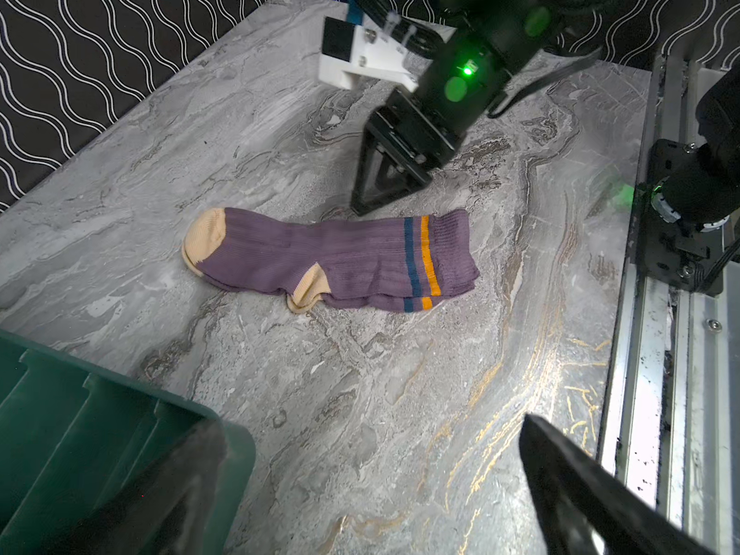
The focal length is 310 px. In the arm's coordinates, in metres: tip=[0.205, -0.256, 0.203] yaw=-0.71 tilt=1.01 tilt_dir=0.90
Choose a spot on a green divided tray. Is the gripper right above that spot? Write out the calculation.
Green divided tray: at (52, 428)
Going straight down, the gripper lands at: (386, 453)
Error right in the picture ≈ -0.271 m
Error up in the picture ≈ 0.019 m
Picture right, in the arm's axes = (cos(yaw), sin(yaw)) = (cos(-0.71), sin(-0.71)) = (0.758, -0.652)
Picture up, in the arm's axes = (-sin(yaw), cos(yaw)) = (0.652, 0.758)
Move = error right × picture right + error up × picture up = -0.271 × (0.758, -0.652) + 0.019 × (0.652, 0.758) = (-0.193, 0.191) m
Target = tip + move = (0.205, -0.256) + (-0.193, 0.191) = (0.012, -0.065) m
Length of the move = √((-0.193)² + 0.191²) = 0.272 m
Lined up (within 0.02 m)? 0.272 ≥ 0.02, so no
